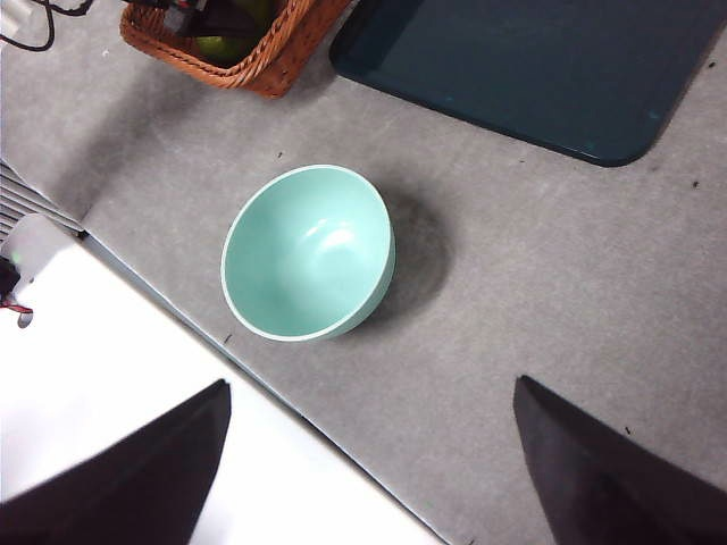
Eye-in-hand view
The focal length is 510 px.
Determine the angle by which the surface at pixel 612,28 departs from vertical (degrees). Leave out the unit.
89
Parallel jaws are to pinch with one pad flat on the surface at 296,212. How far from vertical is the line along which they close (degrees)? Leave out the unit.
67
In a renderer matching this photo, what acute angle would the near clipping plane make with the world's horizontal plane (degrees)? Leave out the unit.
29
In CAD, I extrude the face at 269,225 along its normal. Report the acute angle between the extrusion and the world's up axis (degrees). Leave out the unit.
74
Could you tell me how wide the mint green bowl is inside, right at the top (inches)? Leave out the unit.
4
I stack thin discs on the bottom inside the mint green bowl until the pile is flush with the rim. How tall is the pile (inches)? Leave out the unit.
2
